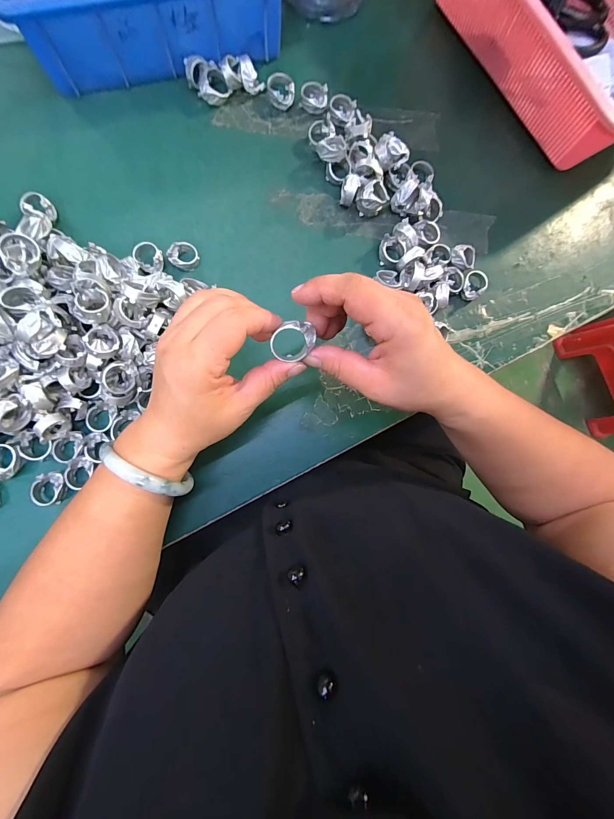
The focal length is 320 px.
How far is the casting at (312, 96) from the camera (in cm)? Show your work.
Endpoints: (314, 81), (314, 115)
True size ≈ 3.4 cm
Size in pixels = 115 − 81 = 34 px
Depth = focal length × true size / size in pixels = 320 × 3.4 / 34 = 32.0 cm
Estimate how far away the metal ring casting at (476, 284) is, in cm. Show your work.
Endpoints: (473, 269), (473, 301)
True size ≈ 3.1 cm
Size in pixels = 301 − 269 = 32 px
Depth = focal length × true size / size in pixels = 320 × 3.1 / 32 = 31.0 cm
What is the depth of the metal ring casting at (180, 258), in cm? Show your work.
Endpoints: (165, 257), (199, 257)
True size ≈ 3.2 cm
Size in pixels = 199 − 165 = 34 px
Depth = focal length × true size / size in pixels = 320 × 3.2 / 34 = 30.1 cm
